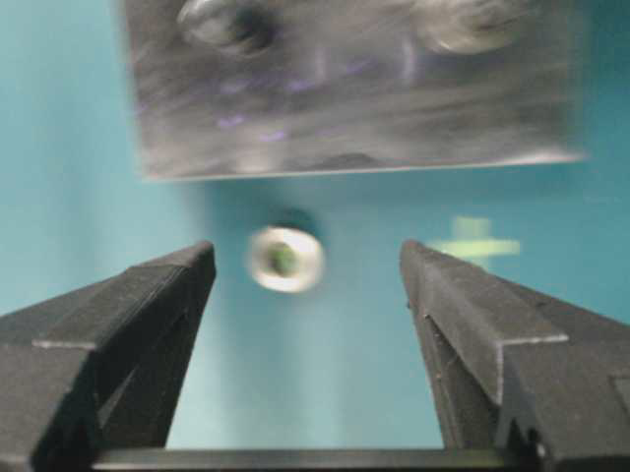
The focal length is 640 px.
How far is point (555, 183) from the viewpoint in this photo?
23.8 cm

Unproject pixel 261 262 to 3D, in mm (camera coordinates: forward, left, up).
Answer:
(246, 19, -6)

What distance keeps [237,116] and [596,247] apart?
5.61 inches

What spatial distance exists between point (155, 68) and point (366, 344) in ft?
0.434

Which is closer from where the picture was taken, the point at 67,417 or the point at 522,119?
the point at 67,417

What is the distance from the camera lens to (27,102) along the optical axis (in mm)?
244

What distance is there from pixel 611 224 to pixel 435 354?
0.145 m

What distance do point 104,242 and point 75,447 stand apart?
17.8 centimetres

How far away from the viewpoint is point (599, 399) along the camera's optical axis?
0.078 metres

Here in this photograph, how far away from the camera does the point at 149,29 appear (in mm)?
210

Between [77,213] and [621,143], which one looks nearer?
[621,143]

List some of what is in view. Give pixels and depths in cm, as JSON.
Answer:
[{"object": "yellow cross", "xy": [472, 245], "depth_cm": 24.6}, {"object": "loose washer", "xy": [285, 260], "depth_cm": 25.1}]

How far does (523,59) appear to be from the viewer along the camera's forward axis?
0.204 m

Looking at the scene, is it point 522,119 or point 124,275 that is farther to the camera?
point 522,119

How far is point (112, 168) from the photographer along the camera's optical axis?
0.248 metres

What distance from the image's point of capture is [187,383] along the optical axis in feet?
0.883

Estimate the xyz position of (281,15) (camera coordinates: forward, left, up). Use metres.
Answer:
(0.205, 0.010, 0.074)

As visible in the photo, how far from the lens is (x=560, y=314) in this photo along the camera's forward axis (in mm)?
101
